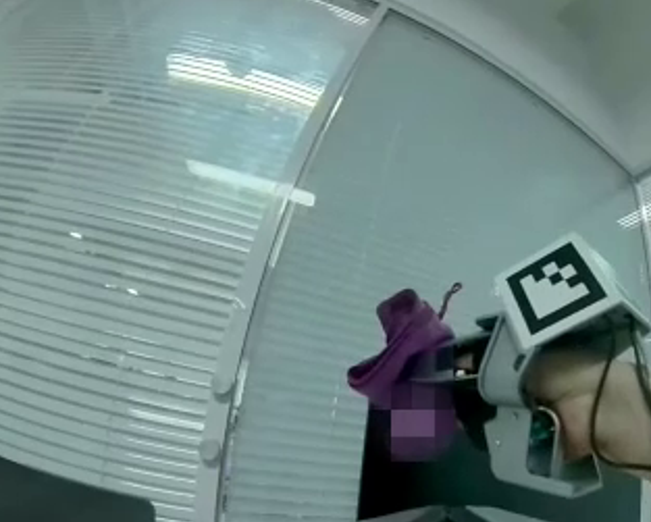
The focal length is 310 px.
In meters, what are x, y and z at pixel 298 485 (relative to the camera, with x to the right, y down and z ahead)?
(-0.067, 0.333, 0.421)

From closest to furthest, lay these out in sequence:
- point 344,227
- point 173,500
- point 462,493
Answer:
point 462,493
point 173,500
point 344,227

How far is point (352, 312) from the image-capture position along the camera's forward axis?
1.854 feet

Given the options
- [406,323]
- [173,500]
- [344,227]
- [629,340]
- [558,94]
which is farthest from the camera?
[558,94]

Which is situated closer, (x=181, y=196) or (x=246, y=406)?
(x=246, y=406)

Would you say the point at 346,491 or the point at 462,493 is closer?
the point at 462,493

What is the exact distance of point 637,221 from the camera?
3.184 feet

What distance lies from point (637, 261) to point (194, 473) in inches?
59.60

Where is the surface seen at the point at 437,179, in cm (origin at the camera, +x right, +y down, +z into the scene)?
(25.4, -20.5, 74.4)

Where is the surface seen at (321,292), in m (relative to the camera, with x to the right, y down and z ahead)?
(-0.008, 0.054, 0.572)

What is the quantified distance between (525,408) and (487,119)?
100.8 centimetres

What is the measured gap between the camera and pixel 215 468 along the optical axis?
406 mm

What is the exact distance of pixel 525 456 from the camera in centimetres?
13.7

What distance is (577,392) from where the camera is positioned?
5.22 inches

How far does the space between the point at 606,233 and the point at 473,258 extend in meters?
0.683

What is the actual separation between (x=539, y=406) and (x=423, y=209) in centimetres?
59.2

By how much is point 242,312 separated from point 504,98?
1.099m

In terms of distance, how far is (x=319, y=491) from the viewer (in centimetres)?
42.0

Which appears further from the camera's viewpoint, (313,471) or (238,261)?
(238,261)

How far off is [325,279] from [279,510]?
389mm

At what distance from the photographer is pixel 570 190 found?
888mm

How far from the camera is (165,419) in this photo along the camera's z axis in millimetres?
437

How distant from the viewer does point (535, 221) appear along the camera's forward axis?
770mm
